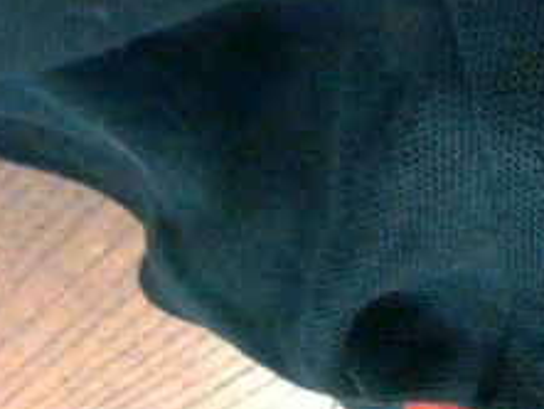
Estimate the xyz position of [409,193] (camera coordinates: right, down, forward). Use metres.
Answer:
(0.017, -0.001, 0.100)

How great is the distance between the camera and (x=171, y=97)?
0.124 metres

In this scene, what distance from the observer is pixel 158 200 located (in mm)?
133

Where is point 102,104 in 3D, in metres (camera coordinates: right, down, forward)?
(-0.024, -0.015, 0.129)

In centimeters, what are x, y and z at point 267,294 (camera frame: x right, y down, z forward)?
(0.0, 1.4, 12.3)

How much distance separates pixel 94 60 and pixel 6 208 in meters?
0.066

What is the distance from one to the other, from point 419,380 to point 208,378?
3.36 inches

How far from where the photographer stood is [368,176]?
0.340 ft

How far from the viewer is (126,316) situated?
0.185 meters

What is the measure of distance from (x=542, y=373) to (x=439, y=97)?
4.0 centimetres

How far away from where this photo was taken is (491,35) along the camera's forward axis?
0.090 meters

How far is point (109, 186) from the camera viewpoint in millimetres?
162

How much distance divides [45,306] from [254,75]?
3.82 inches

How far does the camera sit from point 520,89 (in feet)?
0.293

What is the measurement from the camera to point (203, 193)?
4.93 inches

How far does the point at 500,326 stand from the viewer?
4.07 inches

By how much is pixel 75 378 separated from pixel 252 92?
0.109m

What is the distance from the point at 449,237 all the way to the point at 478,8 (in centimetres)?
2.9
